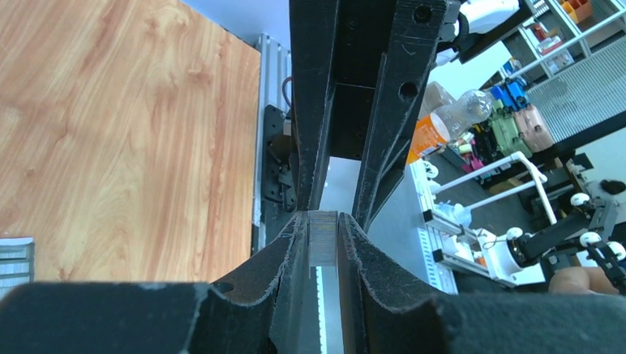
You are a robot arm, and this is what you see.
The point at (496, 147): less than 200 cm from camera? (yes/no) no
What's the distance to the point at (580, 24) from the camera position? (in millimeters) 4060 mm
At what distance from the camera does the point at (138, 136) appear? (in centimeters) 45.4 cm
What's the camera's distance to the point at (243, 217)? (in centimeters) 51.0 cm
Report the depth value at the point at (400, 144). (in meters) 0.183 m
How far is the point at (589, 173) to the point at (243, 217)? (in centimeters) 484.2 cm
